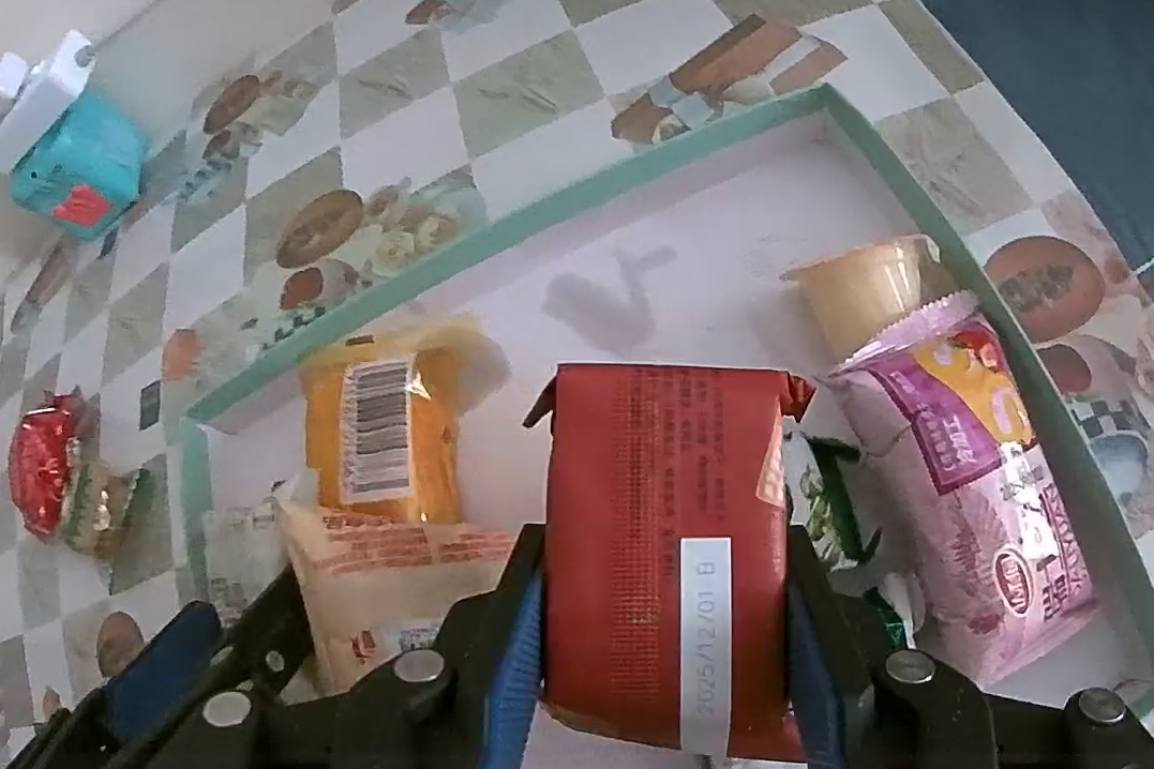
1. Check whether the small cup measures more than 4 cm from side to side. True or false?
false
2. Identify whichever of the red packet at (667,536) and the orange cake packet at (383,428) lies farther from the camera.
orange cake packet
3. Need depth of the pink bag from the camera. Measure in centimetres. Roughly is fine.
14
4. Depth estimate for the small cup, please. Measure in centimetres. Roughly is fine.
18
